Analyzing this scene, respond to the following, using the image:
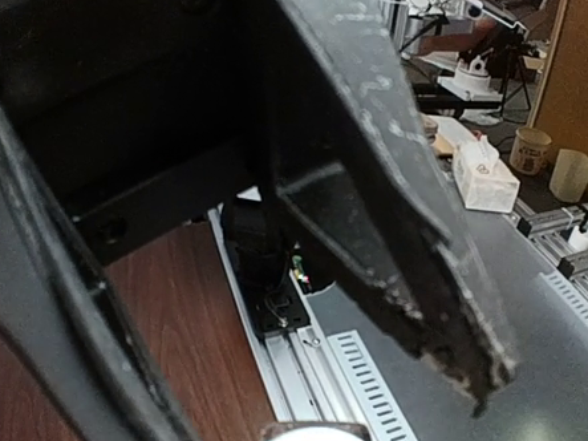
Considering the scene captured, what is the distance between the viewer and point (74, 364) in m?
0.04

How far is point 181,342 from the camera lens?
0.51 metres

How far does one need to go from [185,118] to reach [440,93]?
1.27m

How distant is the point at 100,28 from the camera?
6.5 cm

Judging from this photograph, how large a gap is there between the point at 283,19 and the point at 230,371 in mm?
466

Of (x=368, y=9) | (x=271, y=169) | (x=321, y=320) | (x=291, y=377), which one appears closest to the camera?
(x=368, y=9)

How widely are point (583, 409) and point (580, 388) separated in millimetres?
33

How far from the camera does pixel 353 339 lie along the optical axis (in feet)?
1.71

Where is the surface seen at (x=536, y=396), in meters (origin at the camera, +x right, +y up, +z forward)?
(0.289, -0.207, 0.449)

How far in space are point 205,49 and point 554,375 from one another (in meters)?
0.57

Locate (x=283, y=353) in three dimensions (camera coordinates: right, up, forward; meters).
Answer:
(-0.013, -0.153, 0.499)

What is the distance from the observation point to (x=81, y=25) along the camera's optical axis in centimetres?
6.2

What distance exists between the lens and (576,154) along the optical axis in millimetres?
2240

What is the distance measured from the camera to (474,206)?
75.5 cm

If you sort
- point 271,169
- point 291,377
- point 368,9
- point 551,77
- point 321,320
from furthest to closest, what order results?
point 551,77
point 321,320
point 291,377
point 271,169
point 368,9

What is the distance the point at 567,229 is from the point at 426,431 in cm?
52.0

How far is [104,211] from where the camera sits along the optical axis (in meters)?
0.09

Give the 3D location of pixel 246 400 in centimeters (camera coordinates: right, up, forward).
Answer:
(-5.2, -19.1, 44.9)

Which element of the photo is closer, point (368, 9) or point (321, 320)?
point (368, 9)

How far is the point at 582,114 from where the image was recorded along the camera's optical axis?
90.78 inches

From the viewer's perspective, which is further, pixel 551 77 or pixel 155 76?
pixel 551 77

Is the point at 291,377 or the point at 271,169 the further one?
the point at 291,377

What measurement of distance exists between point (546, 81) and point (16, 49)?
313.2cm
